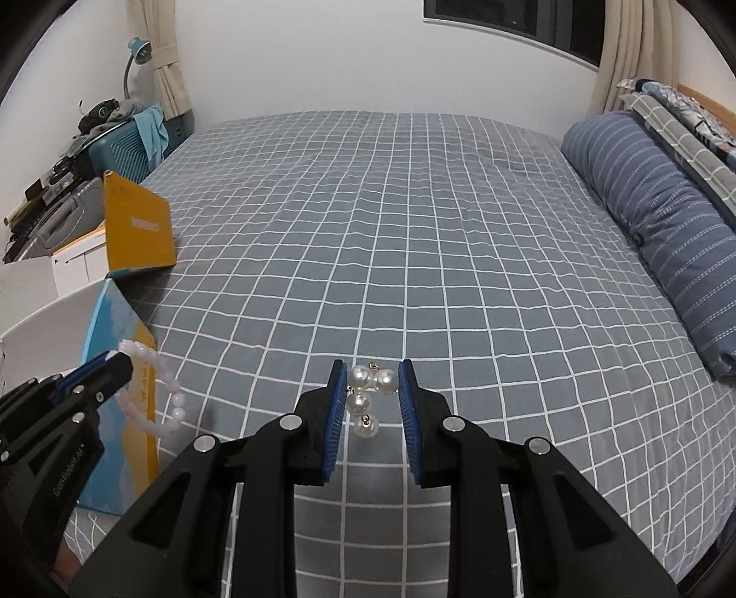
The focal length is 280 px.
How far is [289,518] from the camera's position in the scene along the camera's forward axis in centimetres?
4.5

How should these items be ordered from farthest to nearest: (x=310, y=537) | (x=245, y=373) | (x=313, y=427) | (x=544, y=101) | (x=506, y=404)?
1. (x=544, y=101)
2. (x=245, y=373)
3. (x=506, y=404)
4. (x=310, y=537)
5. (x=313, y=427)

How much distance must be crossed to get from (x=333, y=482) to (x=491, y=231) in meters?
0.455

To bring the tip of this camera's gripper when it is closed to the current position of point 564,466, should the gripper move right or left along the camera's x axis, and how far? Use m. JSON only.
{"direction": "right", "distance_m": 0.046}

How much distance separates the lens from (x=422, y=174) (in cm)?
61.1

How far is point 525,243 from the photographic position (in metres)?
0.447

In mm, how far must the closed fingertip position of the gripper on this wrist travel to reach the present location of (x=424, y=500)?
145

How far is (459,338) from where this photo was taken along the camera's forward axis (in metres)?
0.302

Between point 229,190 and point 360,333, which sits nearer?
point 360,333

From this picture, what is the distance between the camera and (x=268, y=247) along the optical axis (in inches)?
16.36

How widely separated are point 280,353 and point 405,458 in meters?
0.164

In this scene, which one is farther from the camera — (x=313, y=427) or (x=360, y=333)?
(x=360, y=333)

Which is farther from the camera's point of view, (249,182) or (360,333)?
(249,182)

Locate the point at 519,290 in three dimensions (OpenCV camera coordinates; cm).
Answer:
(20.2, -1.3, 36.0)

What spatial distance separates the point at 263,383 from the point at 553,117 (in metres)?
1.220

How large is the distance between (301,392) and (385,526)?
0.147 m

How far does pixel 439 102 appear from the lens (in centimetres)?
81.8

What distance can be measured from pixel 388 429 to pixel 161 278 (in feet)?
1.381

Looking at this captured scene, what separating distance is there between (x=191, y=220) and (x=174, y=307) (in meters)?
0.279

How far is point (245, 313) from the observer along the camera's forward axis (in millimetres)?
322

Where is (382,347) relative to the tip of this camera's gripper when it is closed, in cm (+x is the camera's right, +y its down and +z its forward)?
(0.7, 1.4, 16.4)

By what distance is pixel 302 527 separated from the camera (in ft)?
0.558

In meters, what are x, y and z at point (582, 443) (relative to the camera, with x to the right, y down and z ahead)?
(0.212, 0.147, 0.204)

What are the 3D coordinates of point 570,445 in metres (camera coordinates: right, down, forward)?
(0.194, 0.146, 0.204)

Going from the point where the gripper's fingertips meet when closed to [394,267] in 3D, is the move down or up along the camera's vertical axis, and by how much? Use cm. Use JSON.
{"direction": "up", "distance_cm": 8.1}

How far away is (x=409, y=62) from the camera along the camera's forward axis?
0.719m

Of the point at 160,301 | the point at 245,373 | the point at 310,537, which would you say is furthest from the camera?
the point at 160,301
